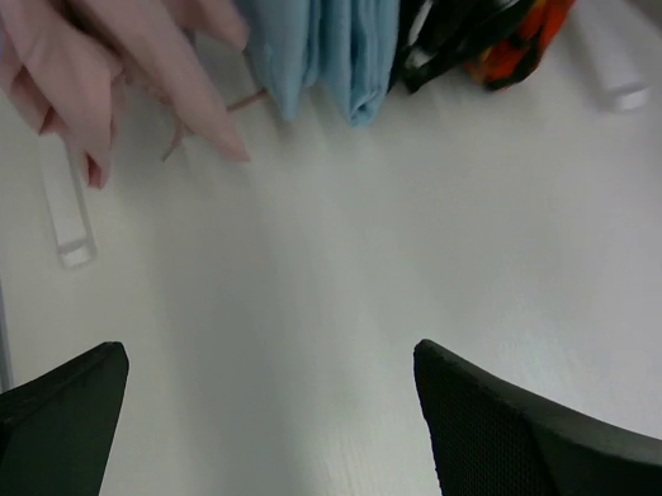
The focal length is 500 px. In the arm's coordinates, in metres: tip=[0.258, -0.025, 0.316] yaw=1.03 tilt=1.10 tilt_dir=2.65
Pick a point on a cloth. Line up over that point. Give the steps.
Cloth: at (80, 42)
Where the gripper would land: (302, 388)
Offset right in the picture ≈ -0.099 m
Offset up in the picture ≈ 0.163 m
Picture right, in the arm's axes = (cos(yaw), sin(yaw)) = (cos(1.03), sin(1.03)) = (0.515, 0.857)
Picture up, in the arm's axes = (-sin(yaw), cos(yaw)) = (-0.857, 0.515)
Move = offset right · picture right + offset up · picture up = -0.099 · (0.515, 0.857) + 0.163 · (-0.857, 0.515) = (-0.191, -0.001) m
Target = tip + move = (0.258, -0.025) + (-0.191, -0.001) = (0.067, -0.026) m
Distance to move = √((-0.191)² + (-0.001)²) = 0.191 m
Already lined up (within 0.02 m)? 0.191 ≥ 0.02, so no
